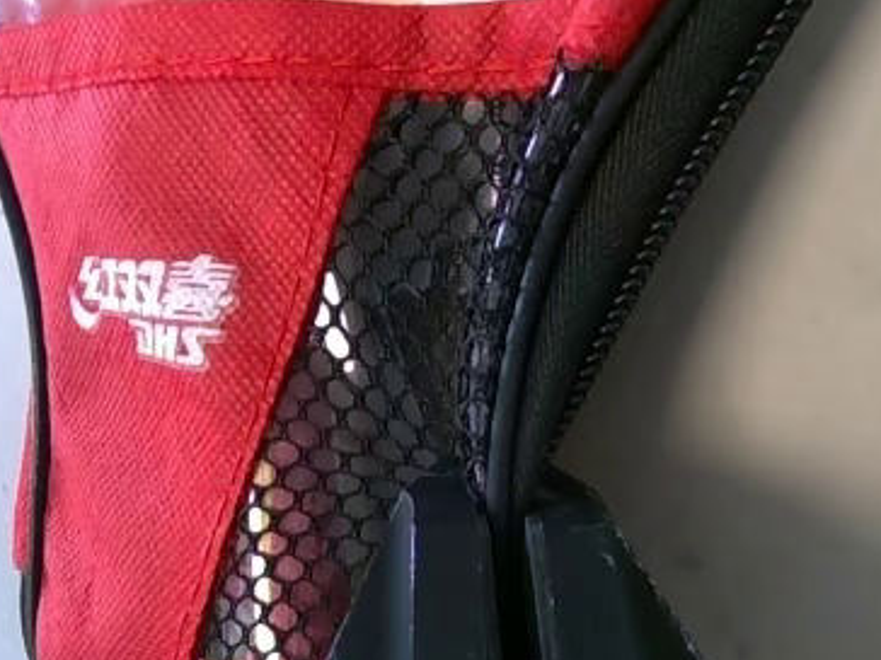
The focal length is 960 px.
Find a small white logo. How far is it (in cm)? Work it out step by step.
Position in the image: (173, 305)
Edges: (153, 262), (153, 361)
Size in pixels = 361 − 262 = 99 px
Actual size ≈ 1.3 cm
Distance = focal length × actual size / size in pixels = 960 × 1.3 / 99 = 12.6 cm
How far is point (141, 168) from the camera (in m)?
0.129
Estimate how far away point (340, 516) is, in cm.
12.2
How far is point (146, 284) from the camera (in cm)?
12.9
